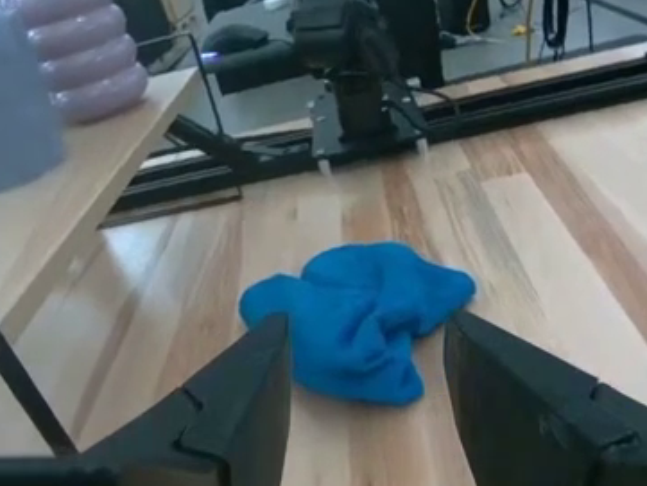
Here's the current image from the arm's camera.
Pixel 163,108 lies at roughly 45.1 cm from the camera.
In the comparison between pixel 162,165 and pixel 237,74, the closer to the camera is pixel 162,165.
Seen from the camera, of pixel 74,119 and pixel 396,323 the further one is pixel 74,119.
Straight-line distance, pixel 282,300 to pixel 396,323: 8.8 cm.
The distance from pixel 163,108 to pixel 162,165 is 28.8 cm.
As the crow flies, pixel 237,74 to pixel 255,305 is 65.3 cm.
